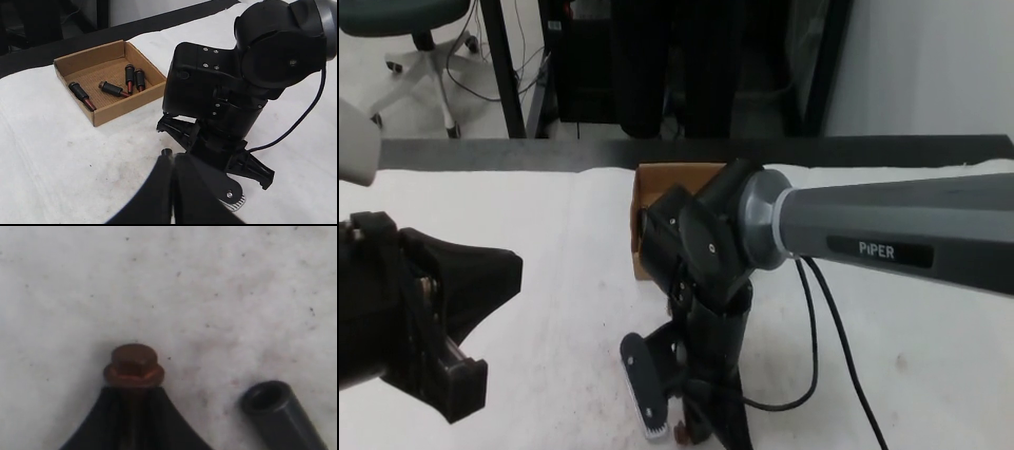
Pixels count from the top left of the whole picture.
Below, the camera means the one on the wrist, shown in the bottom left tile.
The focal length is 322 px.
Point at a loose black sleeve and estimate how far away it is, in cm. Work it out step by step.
Pixel: (287, 429)
Edge pixels: (267, 446), (308, 418)
Apparent span = √((308 − 267)² + (446 − 418)²) = 50 px
Physical span ≈ 1.6 cm
Distance from the camera = focal length × physical span / apparent span = 322 × 1.6 / 50 = 10.3 cm
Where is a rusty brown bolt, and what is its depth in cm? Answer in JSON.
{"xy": [134, 366], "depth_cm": 10.2}
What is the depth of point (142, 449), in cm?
11.2
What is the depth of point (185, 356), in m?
0.113
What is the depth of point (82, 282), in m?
0.105
